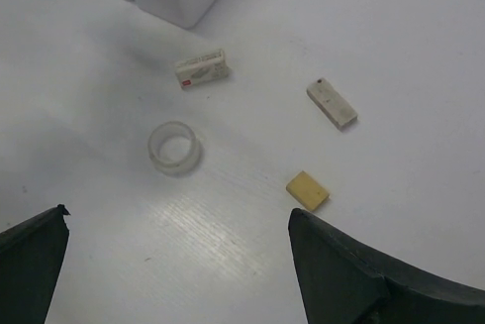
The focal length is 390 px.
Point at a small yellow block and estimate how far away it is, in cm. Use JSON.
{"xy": [307, 190], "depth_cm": 34.5}
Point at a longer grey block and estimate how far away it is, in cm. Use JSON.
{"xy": [332, 103], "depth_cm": 37.2}
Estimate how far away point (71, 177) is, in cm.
41.4
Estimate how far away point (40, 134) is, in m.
0.444
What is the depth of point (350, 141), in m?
0.365
